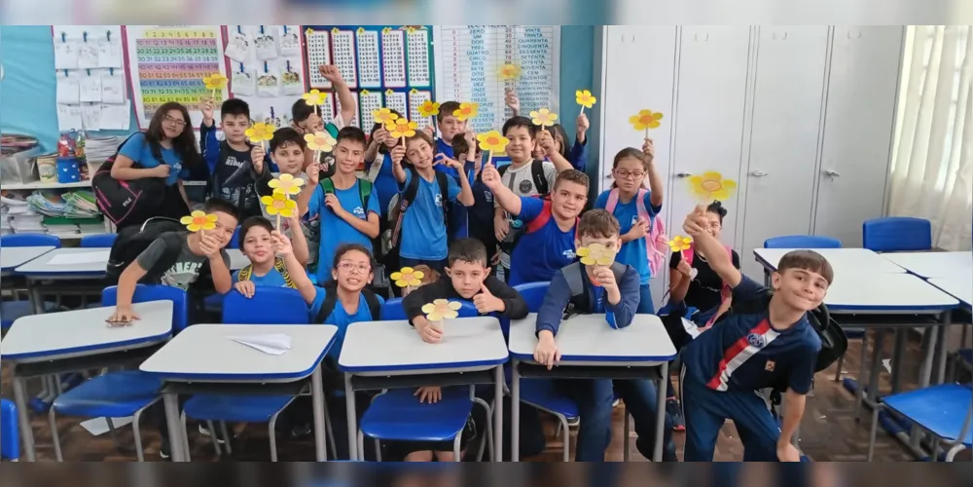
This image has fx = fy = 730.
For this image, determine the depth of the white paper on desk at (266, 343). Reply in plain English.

Estimated at 2.73 m.

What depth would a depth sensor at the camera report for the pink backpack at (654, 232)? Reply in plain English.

It's roughly 2.83 m from the lens.

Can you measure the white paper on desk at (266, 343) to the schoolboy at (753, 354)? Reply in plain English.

1.80 m

